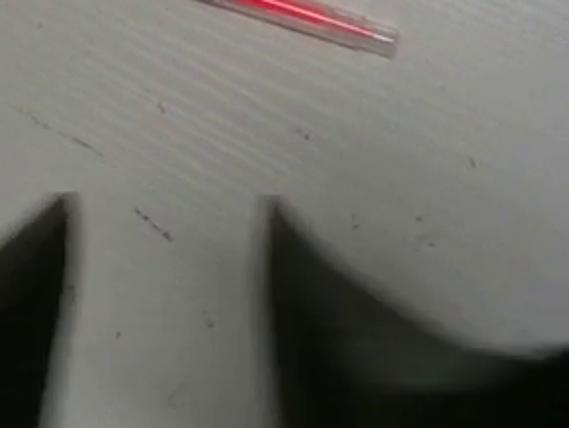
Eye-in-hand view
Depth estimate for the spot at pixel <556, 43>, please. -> 21.9cm
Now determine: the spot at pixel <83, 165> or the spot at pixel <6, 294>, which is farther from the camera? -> the spot at pixel <83, 165>
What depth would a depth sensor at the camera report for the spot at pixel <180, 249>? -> 25.2cm
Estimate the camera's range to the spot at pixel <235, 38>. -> 23.2cm
